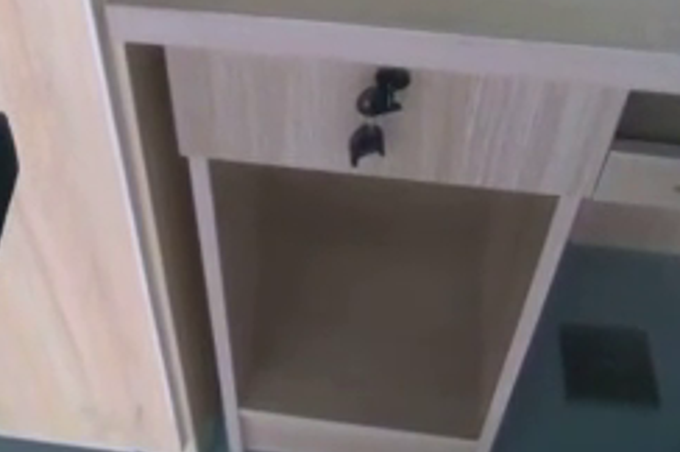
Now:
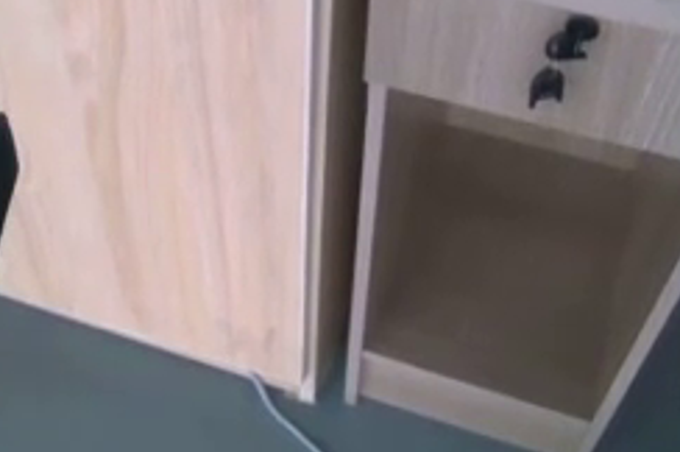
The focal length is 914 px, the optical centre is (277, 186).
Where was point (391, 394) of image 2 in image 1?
[277, 444]
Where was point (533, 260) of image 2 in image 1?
[399, 282]
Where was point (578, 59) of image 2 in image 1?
[393, 111]
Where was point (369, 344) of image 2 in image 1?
[244, 402]
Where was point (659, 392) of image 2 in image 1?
[540, 388]
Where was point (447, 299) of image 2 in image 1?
[318, 338]
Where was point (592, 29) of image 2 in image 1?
[402, 79]
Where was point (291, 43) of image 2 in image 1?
[94, 129]
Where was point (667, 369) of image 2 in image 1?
[545, 364]
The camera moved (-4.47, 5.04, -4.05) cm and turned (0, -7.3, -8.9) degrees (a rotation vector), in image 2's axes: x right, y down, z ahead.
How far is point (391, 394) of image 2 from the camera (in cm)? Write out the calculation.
Match in image 1: (277, 444)
Lens distortion: small
With the camera's turn undone = (277, 444) rotated by (0, 7.3, 8.9) degrees = (353, 451)
Shift in y = 451 - 394 = 57 px
Pixels from centre = 451 - 186 = 265 px
Depth = (focal length * move down - pixels from centre * move ahead) / shift = (914 * 5.04 - 265 * (-4.05)) / 57 = (4606.56 - (-1073.25)) / 57 = 5679.81 / 57 = 99.6 cm
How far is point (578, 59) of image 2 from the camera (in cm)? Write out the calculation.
Match in image 1: (393, 111)
Lens distortion: small
With the camera's turn undone = (393, 111) rotated by (0, 7.3, 8.9) degrees = (524, 138)
Shift in y = 138 - 59 = 79 px
Pixels from centre = 138 - 186 = -48 px
Depth = (focal length * move down - pixels from centre * move ahead) / shift = (914 * 5.04 - (-48) * (-4.05)) / 79 = (4606.56 - 194.4) / 79 = 4412.16 / 79 = 55.9 cm
